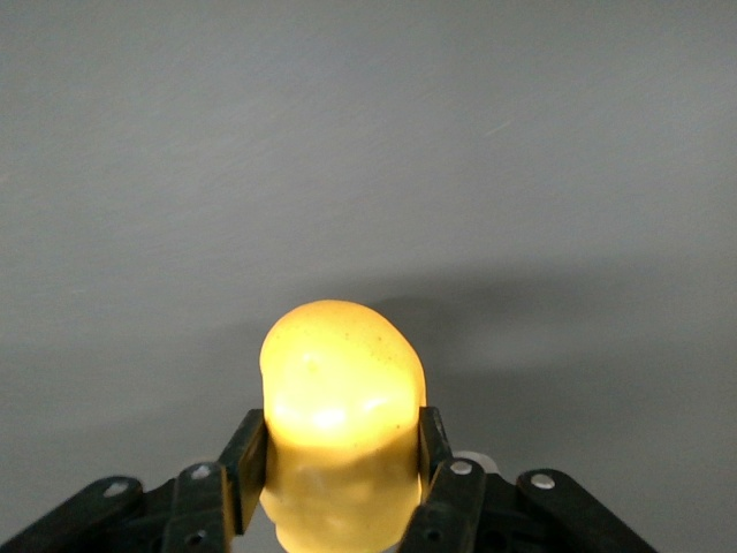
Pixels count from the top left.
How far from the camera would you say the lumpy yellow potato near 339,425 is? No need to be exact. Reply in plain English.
Maybe 13 cm.
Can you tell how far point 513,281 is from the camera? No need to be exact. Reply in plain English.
Estimated at 22 cm.
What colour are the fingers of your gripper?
They are black.
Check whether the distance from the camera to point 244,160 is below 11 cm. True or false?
false
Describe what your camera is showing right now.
My black gripper is holding a rounded, lumpy, brightly lit yellow object in front of a plain grey surface with a soft shadow on it.
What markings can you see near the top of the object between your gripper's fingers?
There are small dark specks scattered near its top.
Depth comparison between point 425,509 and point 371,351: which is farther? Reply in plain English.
Point 371,351 lies farther out.
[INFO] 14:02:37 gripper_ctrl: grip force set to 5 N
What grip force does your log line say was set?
The log line says the grip force was set to 5 N.
